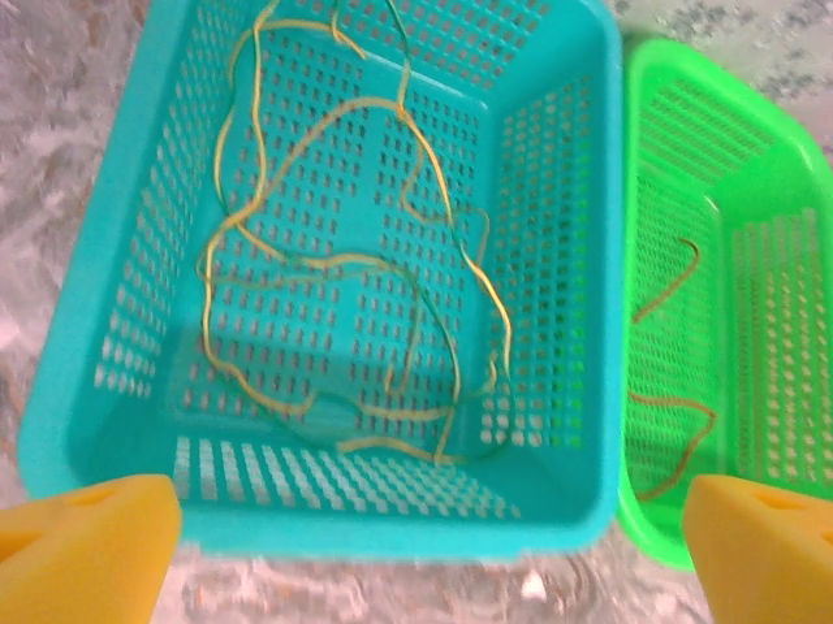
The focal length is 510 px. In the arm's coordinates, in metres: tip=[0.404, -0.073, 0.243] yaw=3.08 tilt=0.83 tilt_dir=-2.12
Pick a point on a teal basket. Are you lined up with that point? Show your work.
Teal basket: at (516, 91)
Going straight down, the gripper lands at: (269, 473)
Error right in the picture ≈ 0.167 m
Error up in the picture ≈ 0.277 m
Picture right, in the arm's axes = (cos(yaw), sin(yaw)) = (cos(3.08), sin(3.08)) = (-0.998, 0.062)
Picture up, in the arm's axes = (-sin(yaw), cos(yaw)) = (-0.062, -0.998)
Move = error right · picture right + error up · picture up = 0.167 · (-0.998, 0.062) + 0.277 · (-0.062, -0.998) = (-0.184, -0.266) m
New position = tip + move = (0.404, -0.073) + (-0.184, -0.266) = (0.220, -0.339) m
Length of the move = √((-0.184)² + (-0.266)²) = 0.323 m
Lined up (within 0.02 m)? 0.323 ≥ 0.02, so no
